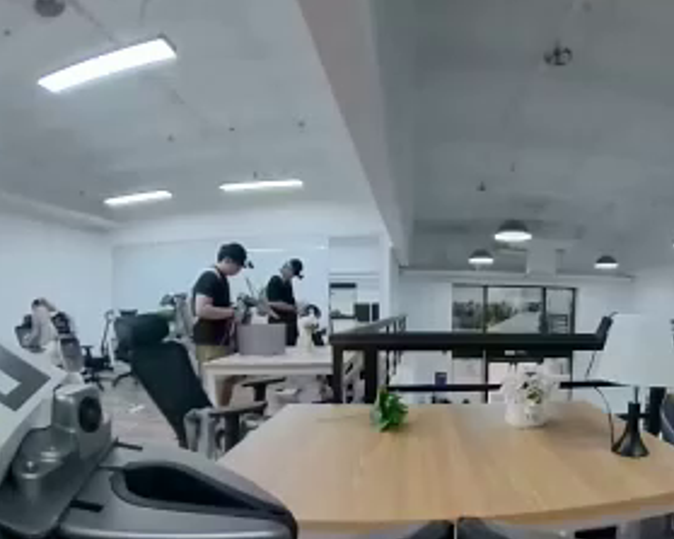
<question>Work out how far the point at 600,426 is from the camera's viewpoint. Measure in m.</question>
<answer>0.91 m.</answer>
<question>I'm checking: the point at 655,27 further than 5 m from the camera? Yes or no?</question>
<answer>No.</answer>
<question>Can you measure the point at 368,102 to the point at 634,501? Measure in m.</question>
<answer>2.17 m.</answer>
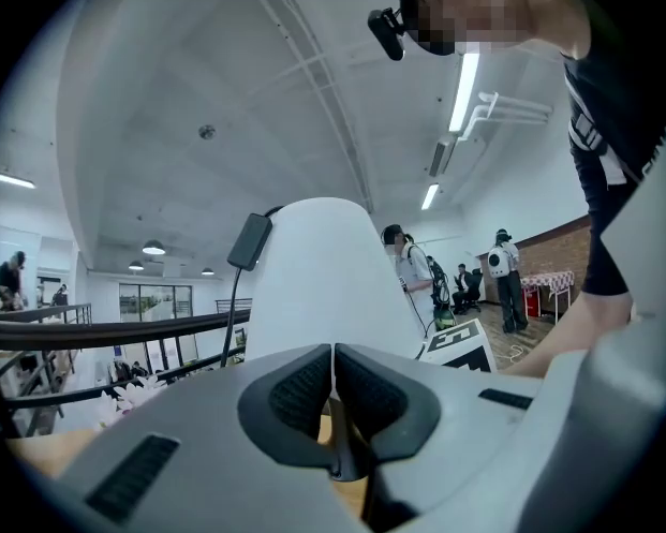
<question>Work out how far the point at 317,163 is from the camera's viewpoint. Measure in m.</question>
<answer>3.25 m.</answer>
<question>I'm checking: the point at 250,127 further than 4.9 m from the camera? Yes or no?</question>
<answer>No.</answer>
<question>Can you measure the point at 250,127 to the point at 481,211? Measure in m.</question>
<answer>5.80 m.</answer>
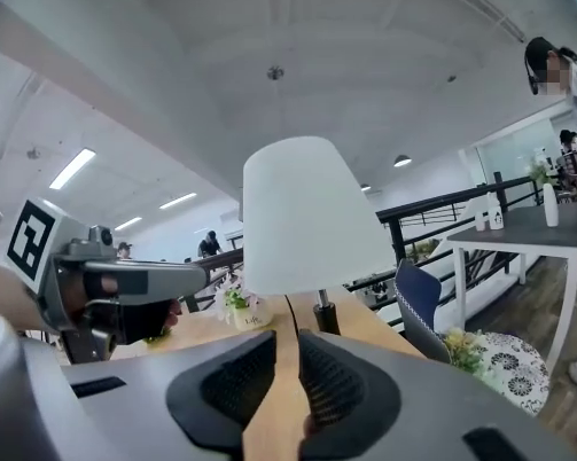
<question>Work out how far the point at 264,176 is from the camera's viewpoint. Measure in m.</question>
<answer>0.20 m.</answer>
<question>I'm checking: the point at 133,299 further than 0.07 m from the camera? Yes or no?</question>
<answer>Yes.</answer>
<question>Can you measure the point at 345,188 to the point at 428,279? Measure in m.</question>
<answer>0.72 m.</answer>
